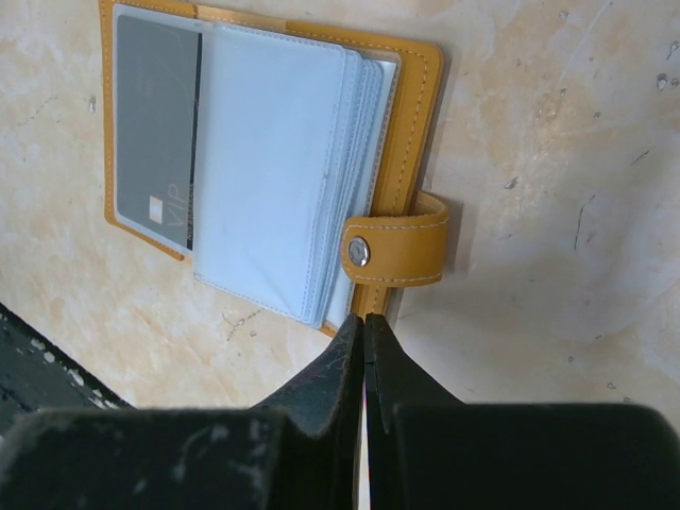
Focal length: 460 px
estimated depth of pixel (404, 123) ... 13.5 cm
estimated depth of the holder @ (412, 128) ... 13.4 cm
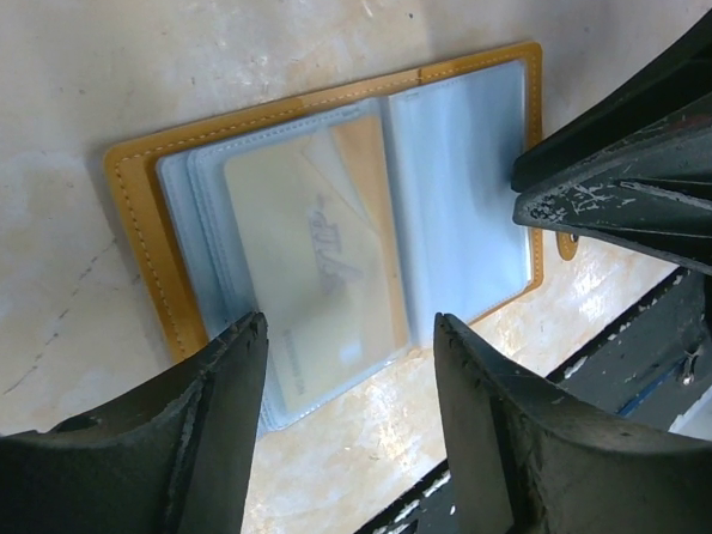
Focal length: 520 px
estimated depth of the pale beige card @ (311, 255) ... 16.1 cm
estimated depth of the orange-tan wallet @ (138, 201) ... 13.5 cm
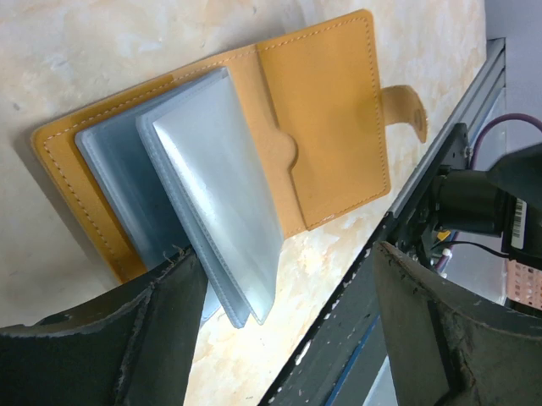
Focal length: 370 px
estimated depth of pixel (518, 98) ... 54.6 cm
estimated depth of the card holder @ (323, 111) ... 18.1 cm
